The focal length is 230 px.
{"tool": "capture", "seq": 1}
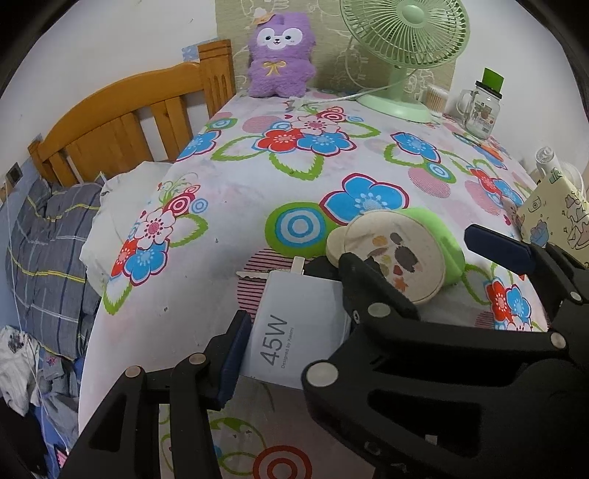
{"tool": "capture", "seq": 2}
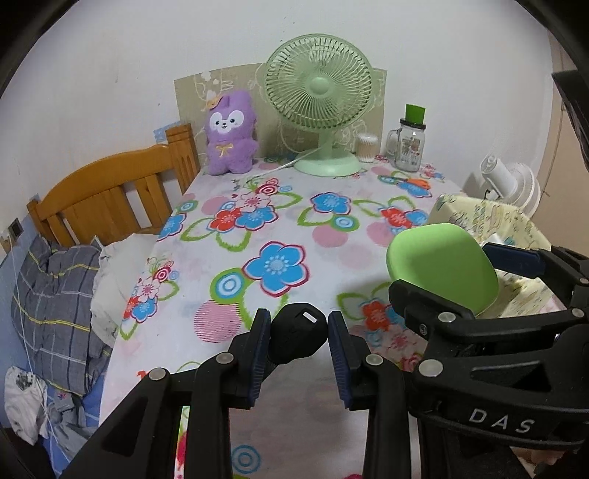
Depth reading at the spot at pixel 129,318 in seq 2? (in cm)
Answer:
23.1 centimeters.
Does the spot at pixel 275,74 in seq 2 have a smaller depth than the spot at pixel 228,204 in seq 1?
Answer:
No.
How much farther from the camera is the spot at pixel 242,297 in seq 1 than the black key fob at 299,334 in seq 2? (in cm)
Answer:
2.4 centimeters.
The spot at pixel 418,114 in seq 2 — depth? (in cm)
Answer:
42.5 centimeters.
